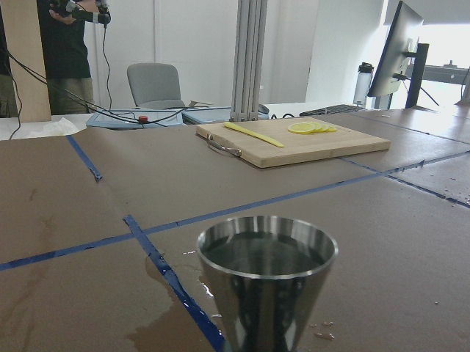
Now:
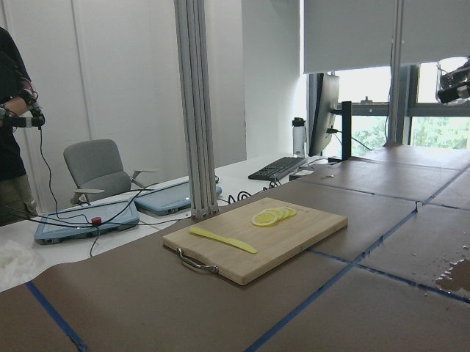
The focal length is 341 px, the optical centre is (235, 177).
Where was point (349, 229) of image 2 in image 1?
[389, 152]
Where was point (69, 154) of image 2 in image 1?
[132, 71]
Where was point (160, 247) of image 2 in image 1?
[192, 134]
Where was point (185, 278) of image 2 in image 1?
[208, 155]
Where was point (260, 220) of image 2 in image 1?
[296, 128]
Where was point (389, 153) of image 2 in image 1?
[461, 110]
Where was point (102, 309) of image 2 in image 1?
[125, 160]
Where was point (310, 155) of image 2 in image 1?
[369, 94]
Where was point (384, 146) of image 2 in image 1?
[457, 104]
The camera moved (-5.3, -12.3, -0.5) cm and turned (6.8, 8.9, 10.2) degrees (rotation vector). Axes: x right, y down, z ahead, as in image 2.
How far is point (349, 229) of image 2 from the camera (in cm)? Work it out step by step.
In image 1: (389, 152)
Lens distortion: small
Without the rotation = (389, 152) rotated by (-6.8, -8.9, -10.2) degrees = (326, 172)
Disparity in y = 172 - 229 = -57 px
Pixels from centre = 172 - 177 = -5 px
Depth = (focal length · move down - pixels from centre · move ahead) / disparity = (341 · (-12.3) - (-5) · (-0.5)) / (-57) = (-4194.3 - 2.5) / (-57) = -4196.8 / (-57) = 73.6 cm
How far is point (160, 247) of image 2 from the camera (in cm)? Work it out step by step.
In image 1: (192, 134)
Lens distortion: small
Without the rotation = (192, 134) rotated by (-6.8, -8.9, -10.2) degrees = (134, 187)
Disparity in y = 187 - 247 = -60 px
Pixels from centre = 187 - 177 = 10 px
Depth = (focal length · move down - pixels from centre · move ahead) / disparity = (341 · (-12.3) - 10 · (-0.5)) / (-60) = (-4194.3 - (-5)) / (-60) = -4189.3 / (-60) = 69.8 cm
